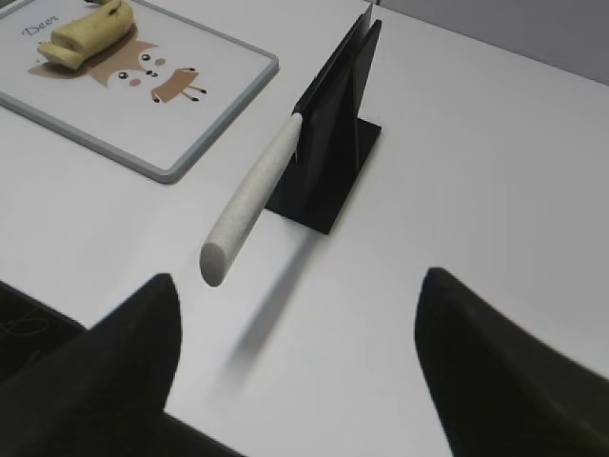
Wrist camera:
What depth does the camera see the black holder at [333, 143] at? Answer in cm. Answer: 43.2 centimetres
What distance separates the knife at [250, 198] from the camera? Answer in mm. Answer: 288 millimetres
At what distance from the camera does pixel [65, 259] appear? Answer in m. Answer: 0.379 metres
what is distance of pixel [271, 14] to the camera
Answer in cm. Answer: 61.3 centimetres
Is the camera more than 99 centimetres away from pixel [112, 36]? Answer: No
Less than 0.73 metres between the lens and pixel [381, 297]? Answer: Yes
